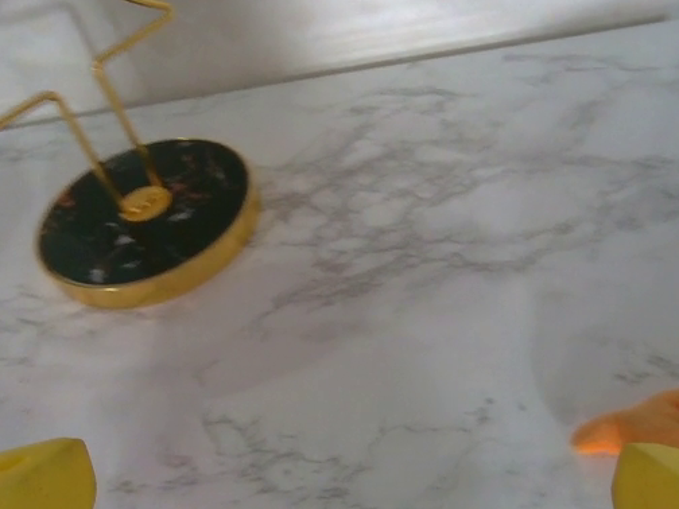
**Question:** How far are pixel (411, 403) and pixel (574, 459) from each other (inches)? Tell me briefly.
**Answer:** Going straight from pixel (411, 403) to pixel (574, 459) covers 3.1 inches.

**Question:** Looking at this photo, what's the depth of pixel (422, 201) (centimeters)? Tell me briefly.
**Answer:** In this image, the depth of pixel (422, 201) is roughly 36.2 centimeters.

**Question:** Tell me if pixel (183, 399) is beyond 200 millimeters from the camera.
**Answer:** Yes.

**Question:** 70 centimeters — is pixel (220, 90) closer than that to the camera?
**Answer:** Yes.

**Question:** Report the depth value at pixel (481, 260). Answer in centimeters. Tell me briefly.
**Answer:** Seen from the camera, pixel (481, 260) lies at a depth of 31.9 centimeters.

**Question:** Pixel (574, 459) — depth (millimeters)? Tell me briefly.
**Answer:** Looking through the camera, pixel (574, 459) is about 233 millimeters away.

